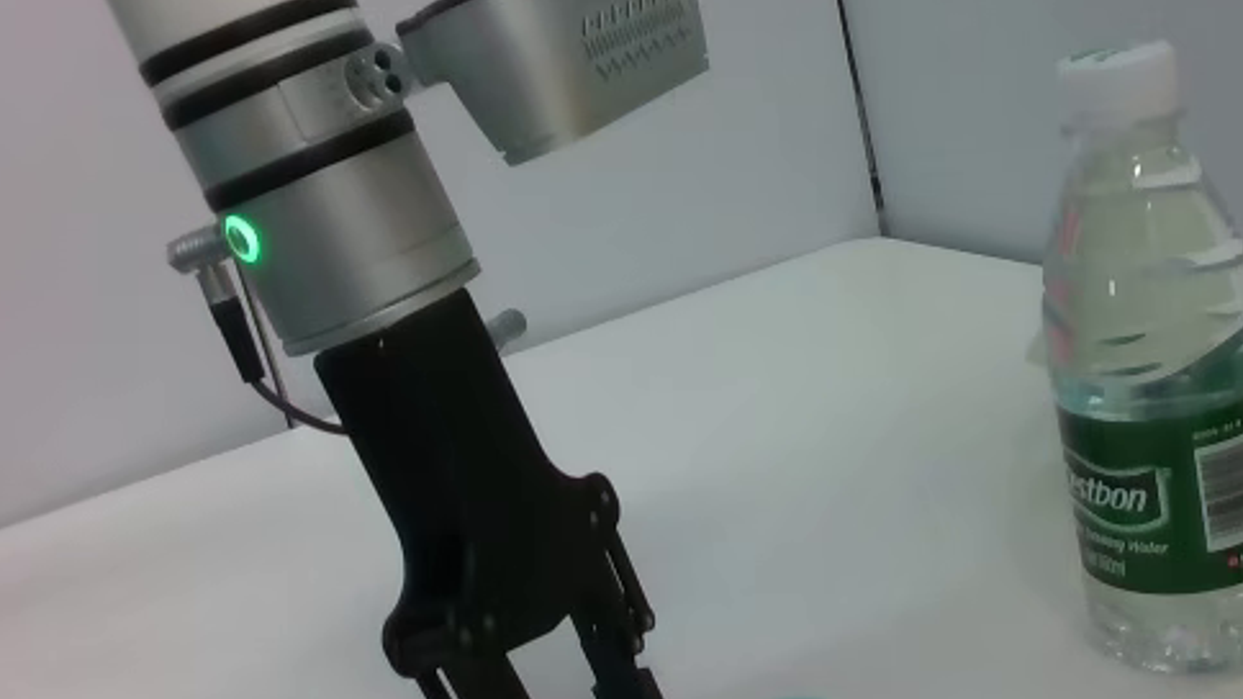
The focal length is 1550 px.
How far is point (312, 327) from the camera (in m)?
0.396
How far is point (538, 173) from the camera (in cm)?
95.4
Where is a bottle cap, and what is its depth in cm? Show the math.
Pixel: (1123, 86)
Opposite edges: (1064, 94), (1178, 79)
Apparent size = √((1178 - 1064)² + (94 - 79)²) = 115 px
Real size ≈ 3.0 cm
Distance from the camera = focal length × real size / apparent size = 1550 × 3.0 / 115 = 40.4 cm
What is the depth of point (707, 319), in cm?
93.9
